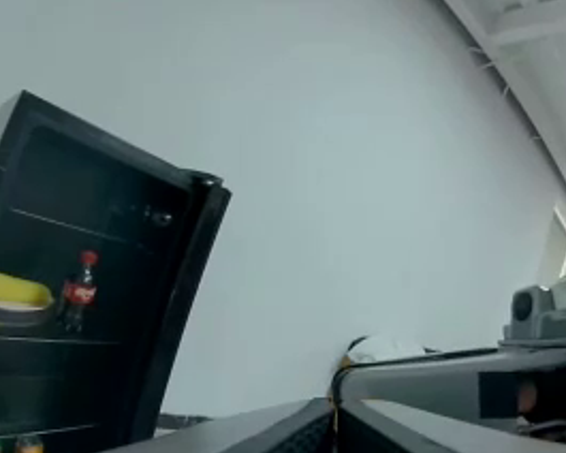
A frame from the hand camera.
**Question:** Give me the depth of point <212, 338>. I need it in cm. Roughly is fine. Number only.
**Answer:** 133

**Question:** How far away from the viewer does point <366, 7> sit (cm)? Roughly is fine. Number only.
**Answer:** 148

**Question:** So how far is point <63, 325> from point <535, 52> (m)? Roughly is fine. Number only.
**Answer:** 2.93

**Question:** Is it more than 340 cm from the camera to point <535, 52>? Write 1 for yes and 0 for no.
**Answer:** 0

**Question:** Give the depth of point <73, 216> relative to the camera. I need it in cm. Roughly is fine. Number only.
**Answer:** 58

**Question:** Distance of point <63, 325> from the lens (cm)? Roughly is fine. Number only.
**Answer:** 60

